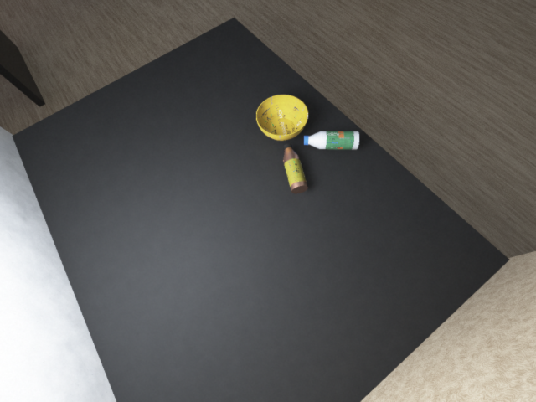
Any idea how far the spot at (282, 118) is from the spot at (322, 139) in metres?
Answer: approximately 0.182 meters
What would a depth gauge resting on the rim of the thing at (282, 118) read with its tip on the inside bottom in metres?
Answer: approximately 0.069 meters
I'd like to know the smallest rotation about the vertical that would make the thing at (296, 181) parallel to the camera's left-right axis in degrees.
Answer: approximately 78 deg
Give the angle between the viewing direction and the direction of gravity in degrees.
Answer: approximately 23 deg
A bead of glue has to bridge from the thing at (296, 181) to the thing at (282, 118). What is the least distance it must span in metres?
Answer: approximately 0.014 meters
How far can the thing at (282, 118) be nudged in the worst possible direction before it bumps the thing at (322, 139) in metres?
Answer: approximately 0.016 meters
